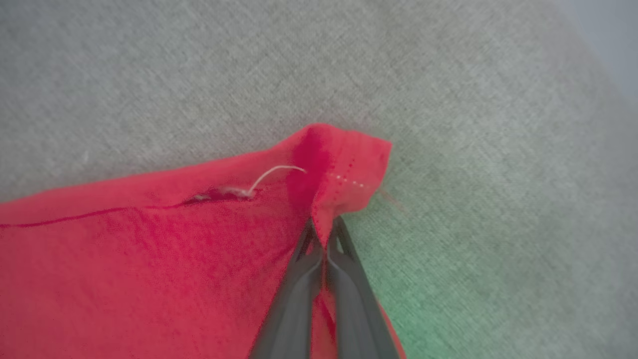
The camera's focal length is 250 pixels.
The spot at (444, 289) has a depth from the camera of 10 cm.
The straight-line distance between the spot at (303, 36) and the spot at (148, 125) is 7 cm.
The spot at (148, 125) is at a depth of 9 cm.
In this image, the depth of the spot at (303, 36) is roughly 10 cm.
The vector from the spot at (463, 291) to the spot at (444, 289) has a length of 1 cm.
The segment joining the spot at (506, 155) and the spot at (570, 254) has a length of 6 cm.
In this image, the depth of the spot at (570, 254) is roughly 11 cm.
